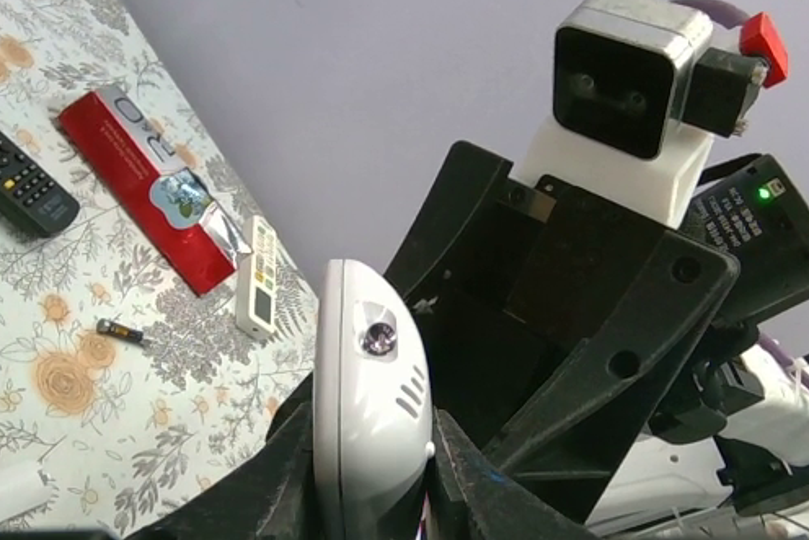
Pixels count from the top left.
Is the red pack or the white remote the nearer one? the red pack
how wide the red pack is? Round it. 6 cm
Give the 3D distance separating the red pack at <162, 194> and the white remote at <256, 273>. Round it. 13 cm
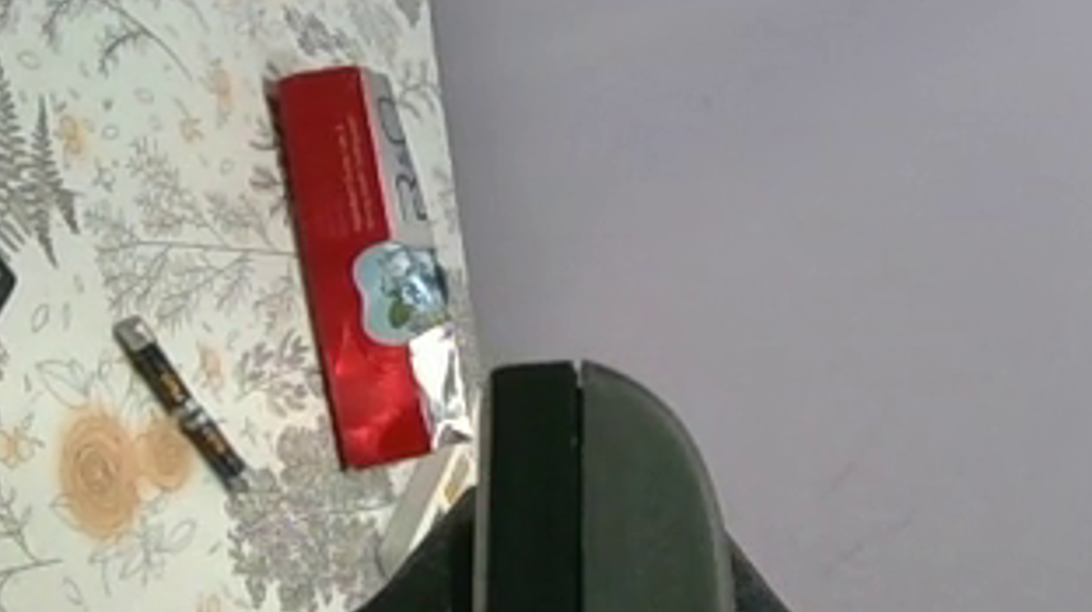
how wide the red packet is? Round it. 6 cm
